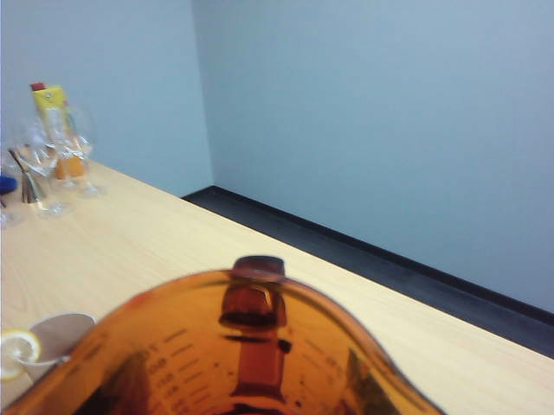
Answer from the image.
point [135, 157] range from camera: 8 ft
distance camera to point [214, 153]: 9 ft
point [197, 129] distance from lens: 8 ft
shallower of point [81, 85] and point [468, 170]: point [468, 170]
point [199, 52] depth value: 8 ft
measured depth of point [530, 310]: 5 ft
Euclidean point [530, 310]–point [81, 85]: 7 ft
